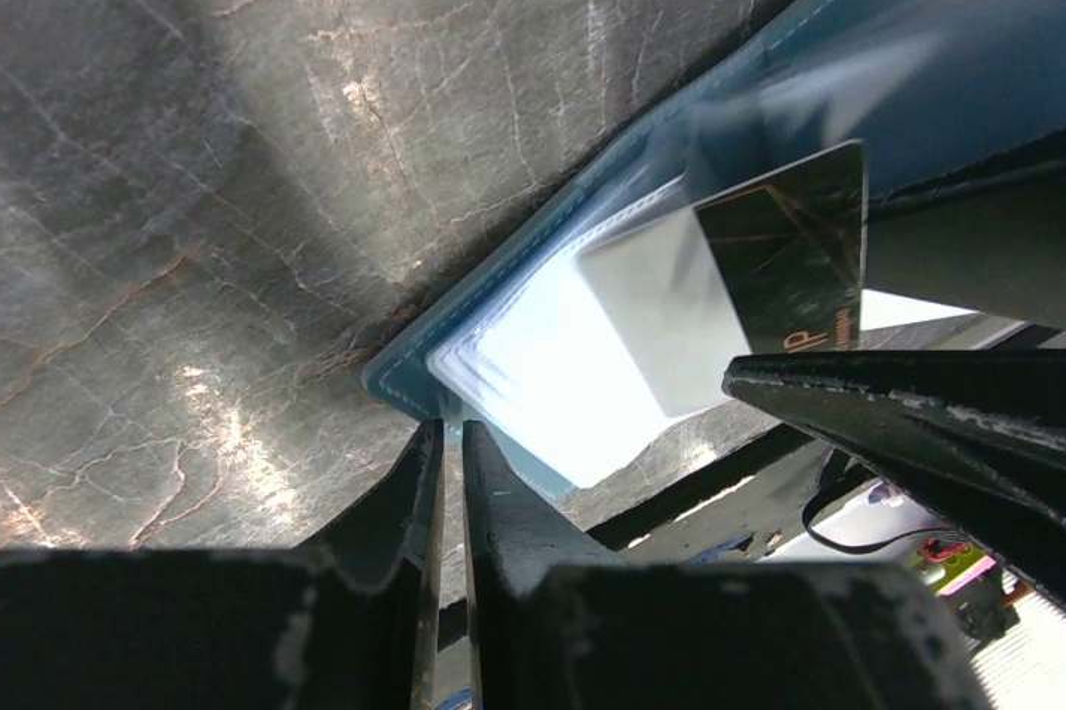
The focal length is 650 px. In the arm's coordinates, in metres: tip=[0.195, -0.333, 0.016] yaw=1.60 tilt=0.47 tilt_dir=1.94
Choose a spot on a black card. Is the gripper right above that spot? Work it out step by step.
Black card: pixel (783, 224)
Going straight down, the gripper lands at: (435, 407)
Offset right in the picture: about 0.068 m
Offset up in the picture: about 0.046 m
Picture right, in the arm's axes = (cos(yaw), sin(yaw)) = (cos(1.60), sin(1.60)) = (-0.029, 1.000)
Picture up, in the arm's axes = (-sin(yaw), cos(yaw)) = (-1.000, -0.029)
Move = offset right * picture right + offset up * picture up = 0.068 * (-0.029, 1.000) + 0.046 * (-1.000, -0.029) = (-0.048, 0.067) m
Goal = tip + move = (0.195, -0.333) + (-0.048, 0.067) = (0.147, -0.266) m
Distance to move = sqrt((-0.048)^2 + 0.067^2) = 0.082 m
Lined up (within 0.02 m)? 0.082 >= 0.02, so no
